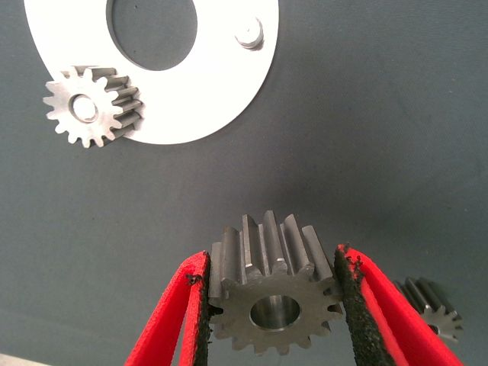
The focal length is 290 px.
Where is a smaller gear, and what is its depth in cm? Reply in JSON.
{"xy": [94, 103], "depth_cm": 14.6}
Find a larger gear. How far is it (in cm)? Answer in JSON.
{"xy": [275, 290], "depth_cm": 8.3}
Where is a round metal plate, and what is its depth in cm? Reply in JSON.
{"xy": [191, 99], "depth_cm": 17.1}
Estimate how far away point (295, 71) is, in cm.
17.0
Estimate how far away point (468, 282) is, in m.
0.225
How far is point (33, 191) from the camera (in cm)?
20.5
